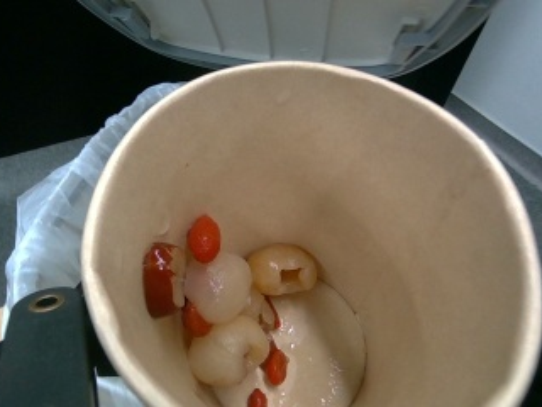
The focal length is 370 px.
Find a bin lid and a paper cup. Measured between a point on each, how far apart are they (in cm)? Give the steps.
Bin lid: pixel (283, 26), depth ≈ 20.4 cm
Paper cup: pixel (317, 229), depth ≈ 15.2 cm
Gap across the image ≈ 11.0 cm
Depth gap = 20.4 − 15.2 = 5.2 cm
Straight-line distance = √(gap across the image² + depth gap²) = √(11.0² + 5.2²) = 12.2 cm
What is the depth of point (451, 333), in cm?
7.9
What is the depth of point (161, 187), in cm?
9.1
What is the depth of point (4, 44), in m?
1.016
